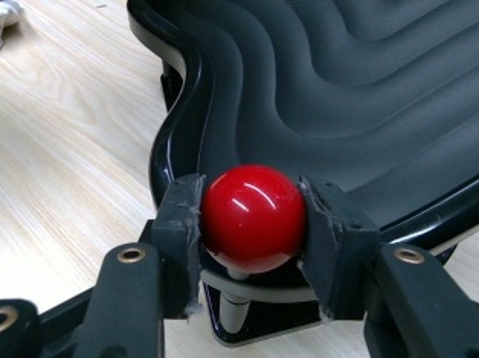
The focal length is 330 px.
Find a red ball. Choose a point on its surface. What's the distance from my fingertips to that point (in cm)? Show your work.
Where the fingertips would meet: at (246, 201), depth ≈ 11.2 cm
Red ball: at (253, 217), depth ≈ 8.7 cm
Forward = object depth − fingertip depth = 8.7 − 11.2 = -2.5 cm
Right of the fingertips ≈ 0.0 cm
Down from the fingertips ≈ 0.3 cm
Total distance = √(forward² + right² + down²) = √((-2.5)² + 0.0² + 0.3²) = 2.5 cm
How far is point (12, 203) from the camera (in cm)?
26.1
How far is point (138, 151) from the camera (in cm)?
29.5
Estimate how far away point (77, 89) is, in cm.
34.5
